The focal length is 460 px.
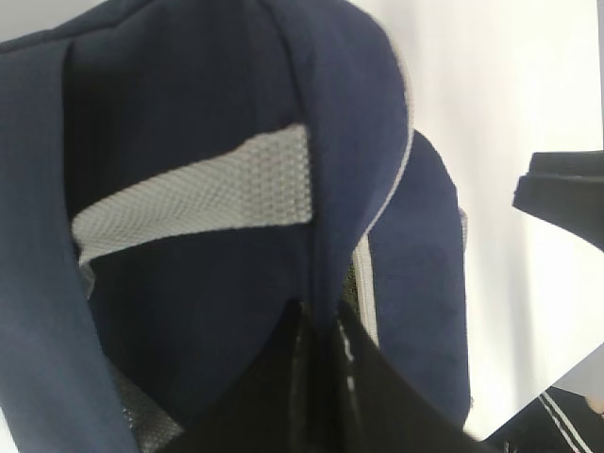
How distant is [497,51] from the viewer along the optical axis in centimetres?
54.6

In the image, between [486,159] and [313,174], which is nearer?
[313,174]

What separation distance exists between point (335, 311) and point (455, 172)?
0.43 metres

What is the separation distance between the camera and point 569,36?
2.156ft

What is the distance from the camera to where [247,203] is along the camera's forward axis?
97 mm

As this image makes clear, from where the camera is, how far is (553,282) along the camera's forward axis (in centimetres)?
65.2

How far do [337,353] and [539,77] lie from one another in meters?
0.63

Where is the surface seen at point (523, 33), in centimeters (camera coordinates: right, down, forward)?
(27.4, -22.0, 58.0)

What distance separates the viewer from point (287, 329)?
99 mm

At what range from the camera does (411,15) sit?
0.45 metres

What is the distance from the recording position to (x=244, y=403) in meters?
0.07

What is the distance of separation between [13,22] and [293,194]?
24.5 centimetres

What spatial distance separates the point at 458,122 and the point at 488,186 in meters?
0.09

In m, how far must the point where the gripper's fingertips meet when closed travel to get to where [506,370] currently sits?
0.55

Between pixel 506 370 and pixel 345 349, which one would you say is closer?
pixel 345 349

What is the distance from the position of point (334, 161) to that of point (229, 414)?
0.173ft

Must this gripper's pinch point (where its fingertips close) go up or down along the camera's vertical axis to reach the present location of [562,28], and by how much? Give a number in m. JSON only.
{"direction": "up", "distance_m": 0.283}

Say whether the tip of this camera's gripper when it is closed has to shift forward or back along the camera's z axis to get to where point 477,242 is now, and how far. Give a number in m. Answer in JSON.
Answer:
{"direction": "forward", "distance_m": 0.414}

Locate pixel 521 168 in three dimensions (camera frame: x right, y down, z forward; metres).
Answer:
(0.276, -0.054, 0.588)

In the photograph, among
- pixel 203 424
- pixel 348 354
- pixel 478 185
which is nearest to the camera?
pixel 203 424

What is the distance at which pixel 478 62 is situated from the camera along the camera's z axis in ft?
1.71

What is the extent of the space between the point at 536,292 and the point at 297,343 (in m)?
0.62

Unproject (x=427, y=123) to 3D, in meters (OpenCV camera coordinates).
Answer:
(0.127, -0.089, 0.472)

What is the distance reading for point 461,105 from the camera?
1.662 feet

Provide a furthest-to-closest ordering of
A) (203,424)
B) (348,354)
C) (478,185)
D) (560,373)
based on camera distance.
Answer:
(560,373)
(478,185)
(348,354)
(203,424)

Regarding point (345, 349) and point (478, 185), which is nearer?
point (345, 349)

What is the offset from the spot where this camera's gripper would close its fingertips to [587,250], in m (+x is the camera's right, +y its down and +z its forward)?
(0.434, 0.029, 0.597)
